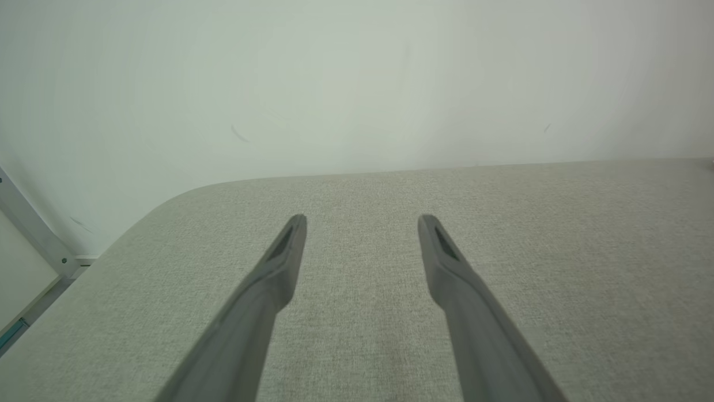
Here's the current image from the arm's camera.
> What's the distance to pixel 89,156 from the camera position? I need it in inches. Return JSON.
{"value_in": 20.8}
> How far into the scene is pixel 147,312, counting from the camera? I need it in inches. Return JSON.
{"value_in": 8.2}
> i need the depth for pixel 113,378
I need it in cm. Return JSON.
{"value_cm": 16.9}
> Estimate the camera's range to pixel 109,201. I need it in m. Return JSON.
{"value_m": 0.588}
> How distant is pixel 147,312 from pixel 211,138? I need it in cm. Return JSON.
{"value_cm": 37.6}
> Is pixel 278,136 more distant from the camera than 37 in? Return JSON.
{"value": false}
